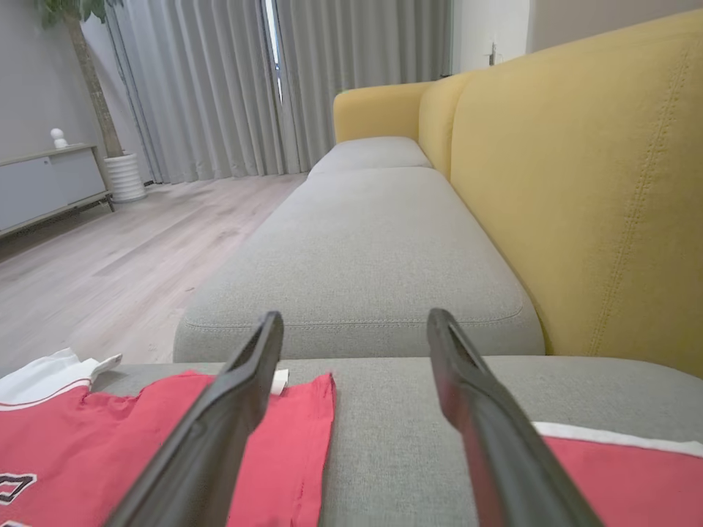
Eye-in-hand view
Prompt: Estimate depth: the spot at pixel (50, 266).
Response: 1.78 m

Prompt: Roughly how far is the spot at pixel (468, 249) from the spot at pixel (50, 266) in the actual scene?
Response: 2.07 m

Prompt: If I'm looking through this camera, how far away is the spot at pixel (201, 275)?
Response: 1.52 m

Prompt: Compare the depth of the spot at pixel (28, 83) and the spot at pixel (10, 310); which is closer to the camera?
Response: The spot at pixel (10, 310)

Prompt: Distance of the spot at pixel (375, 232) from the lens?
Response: 0.72 m

